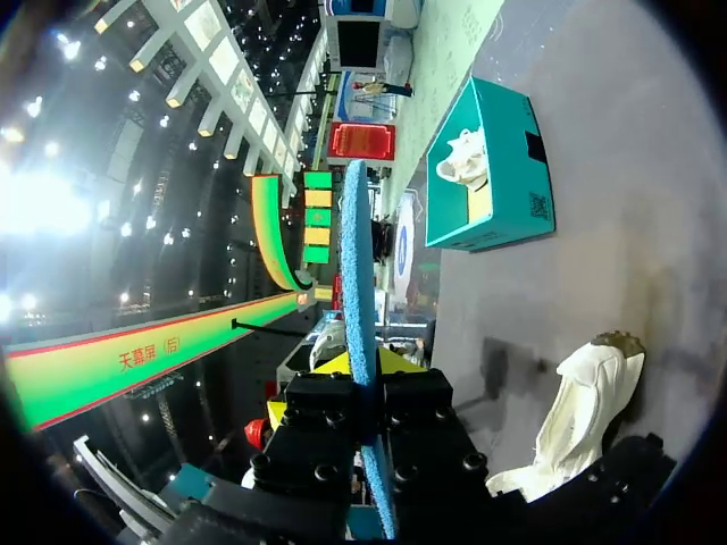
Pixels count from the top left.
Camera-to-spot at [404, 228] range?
5.52m
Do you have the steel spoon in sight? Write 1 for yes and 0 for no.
0
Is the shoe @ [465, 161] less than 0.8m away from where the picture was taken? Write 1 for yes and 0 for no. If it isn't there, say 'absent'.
1
